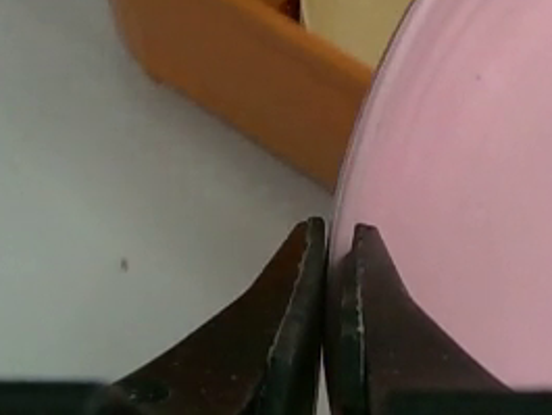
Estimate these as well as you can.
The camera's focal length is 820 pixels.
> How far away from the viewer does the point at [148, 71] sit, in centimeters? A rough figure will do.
49 cm
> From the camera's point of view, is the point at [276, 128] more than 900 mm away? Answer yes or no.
no
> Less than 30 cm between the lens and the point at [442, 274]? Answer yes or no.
yes
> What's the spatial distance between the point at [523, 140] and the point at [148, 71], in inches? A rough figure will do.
14 in
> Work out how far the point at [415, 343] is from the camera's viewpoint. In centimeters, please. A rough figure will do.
9 cm
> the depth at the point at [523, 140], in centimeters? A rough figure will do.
16 cm
